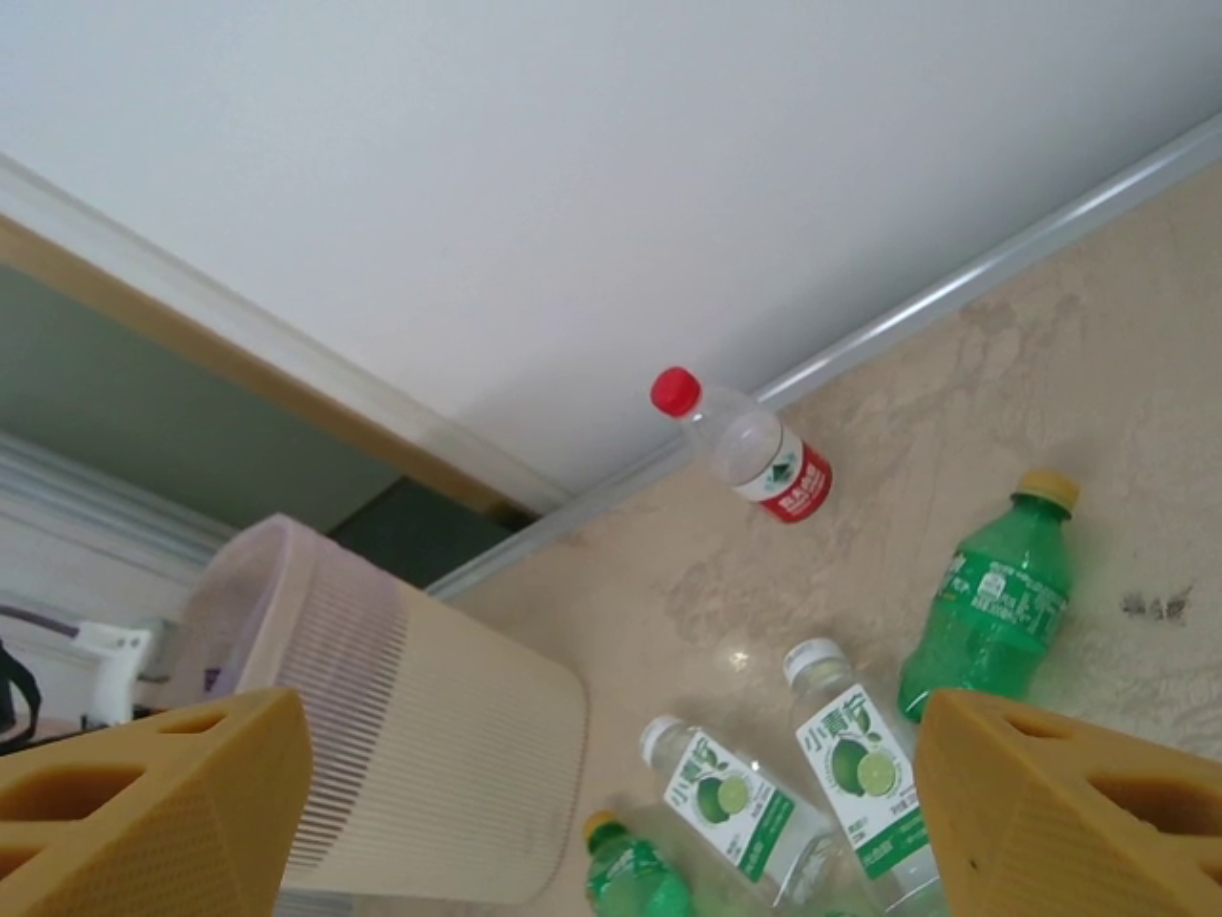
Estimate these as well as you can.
[request] Imagine looking back at the camera from the far side of the scene. Would the green bottle at column 1003, row 593 be on your right or left compared to the red-capped bottle at column 745, row 444?
[reply] left
[request] Moving leftward in the image from the green bottle at column 1003, row 593, is the gripper heading toward or away from the red-capped bottle at column 745, row 444?
[reply] toward
